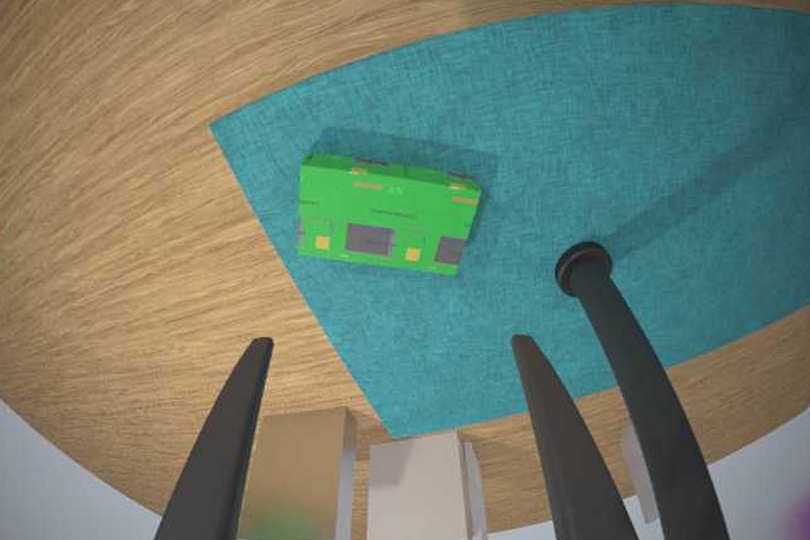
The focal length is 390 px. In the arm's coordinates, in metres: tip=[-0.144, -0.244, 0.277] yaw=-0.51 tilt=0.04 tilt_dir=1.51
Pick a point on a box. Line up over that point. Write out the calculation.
Box: at (384, 213)
Spot straight below the gripper: (390, 112)
Offset right in the image ≈ -0.007 m
Offset up in the image ≈ -0.105 m
Image right, in the arm's axes = (cos(yaw), sin(yaw)) = (cos(-0.51), sin(-0.51)) = (0.873, -0.488)
Image up, in the arm's axes = (-sin(yaw), cos(yaw)) = (0.488, 0.873)
Move = offset right × image right + offset up × image up = -0.007 × (0.873, -0.488) + (-0.105) × (0.488, 0.873) = (-0.057, -0.088) m
Goal = tip + move = (-0.144, -0.244) + (-0.057, -0.088) = (-0.201, -0.332) m
Length of the move = √((-0.057)² + (-0.088)²) = 0.105 m
Already lined up (within 0.02 m)? 0.105 ≥ 0.02, so no
